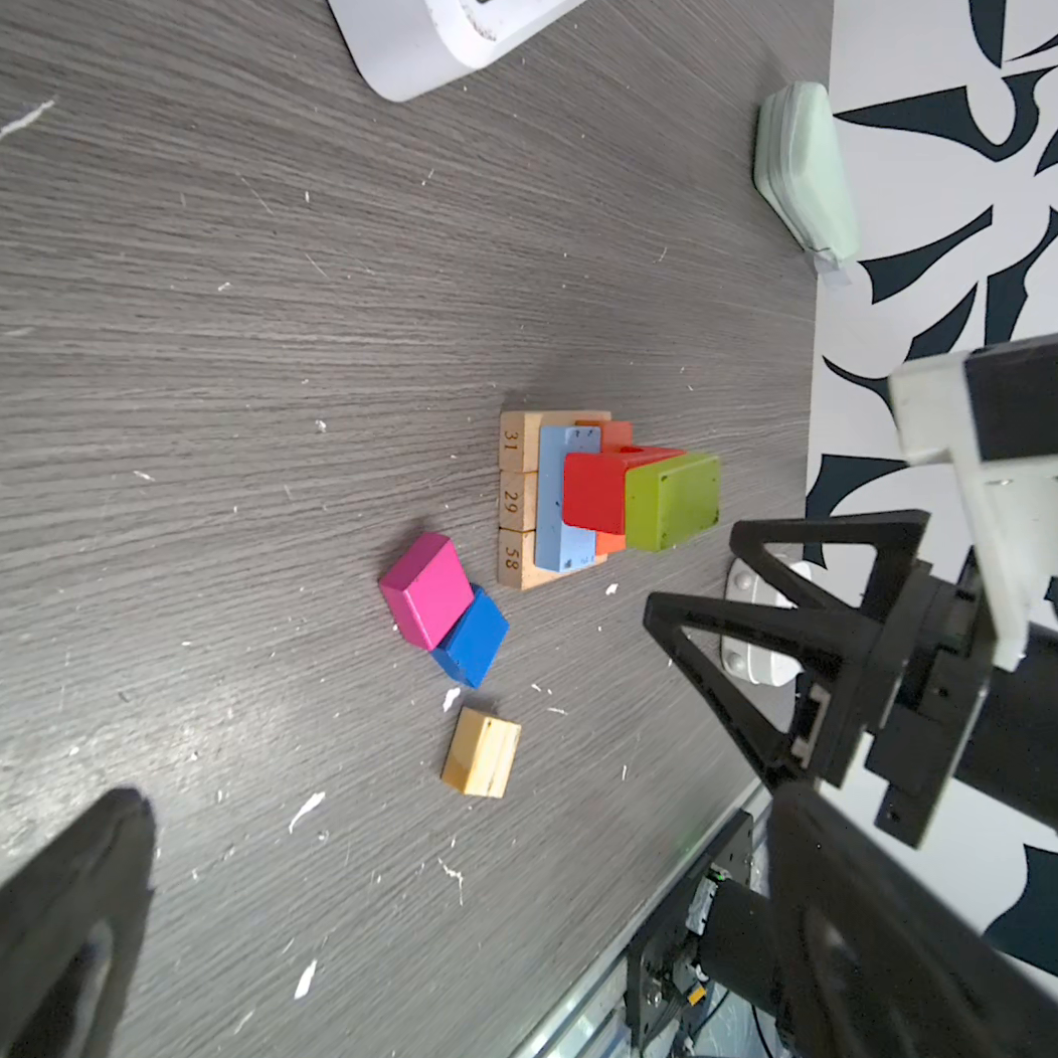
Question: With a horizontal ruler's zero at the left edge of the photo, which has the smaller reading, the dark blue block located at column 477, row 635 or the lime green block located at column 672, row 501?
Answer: The dark blue block

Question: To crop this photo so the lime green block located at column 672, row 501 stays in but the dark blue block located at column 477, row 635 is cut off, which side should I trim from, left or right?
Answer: Left

